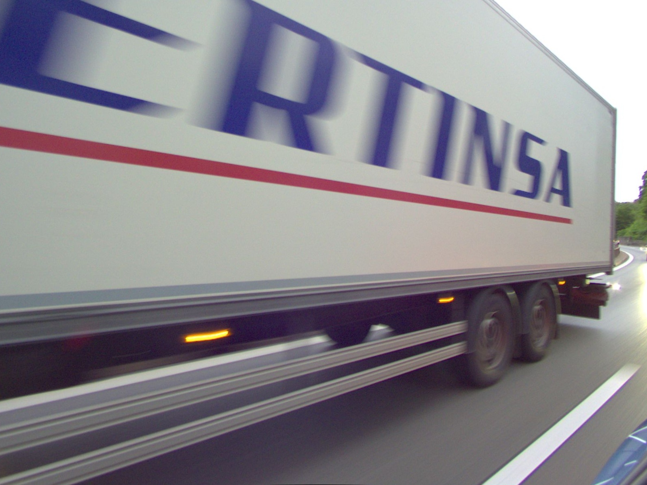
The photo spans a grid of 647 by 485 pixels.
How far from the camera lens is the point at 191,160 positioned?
6.48 feet

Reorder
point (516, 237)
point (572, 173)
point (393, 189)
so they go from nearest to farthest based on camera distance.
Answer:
point (393, 189)
point (516, 237)
point (572, 173)

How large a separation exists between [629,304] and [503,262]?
8.05 metres

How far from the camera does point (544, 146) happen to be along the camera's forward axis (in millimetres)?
4968

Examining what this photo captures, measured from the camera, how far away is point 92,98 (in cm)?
167

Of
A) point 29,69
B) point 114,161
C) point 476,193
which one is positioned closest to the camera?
point 29,69

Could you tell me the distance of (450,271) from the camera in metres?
3.42

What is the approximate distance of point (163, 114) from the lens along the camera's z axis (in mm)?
1866

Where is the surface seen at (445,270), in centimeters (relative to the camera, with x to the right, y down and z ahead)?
(102, 23, 337)

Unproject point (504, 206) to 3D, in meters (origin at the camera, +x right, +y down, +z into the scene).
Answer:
(1.90, -0.37, 4.25)

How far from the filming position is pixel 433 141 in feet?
11.1

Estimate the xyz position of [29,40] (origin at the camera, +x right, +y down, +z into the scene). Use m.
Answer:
(-1.12, -0.74, 1.51)

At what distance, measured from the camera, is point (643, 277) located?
16.9m

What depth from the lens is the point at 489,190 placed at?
4.02 metres

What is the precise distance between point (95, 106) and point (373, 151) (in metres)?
1.81

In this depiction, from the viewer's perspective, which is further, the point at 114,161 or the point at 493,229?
the point at 493,229

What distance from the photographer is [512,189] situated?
439 centimetres

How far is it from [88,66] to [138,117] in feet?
0.86

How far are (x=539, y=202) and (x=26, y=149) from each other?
504cm

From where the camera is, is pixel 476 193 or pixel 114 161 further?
pixel 476 193

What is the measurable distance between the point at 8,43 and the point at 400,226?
97.6 inches

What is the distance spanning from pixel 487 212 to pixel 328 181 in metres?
2.11

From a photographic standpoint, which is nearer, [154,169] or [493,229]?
[154,169]
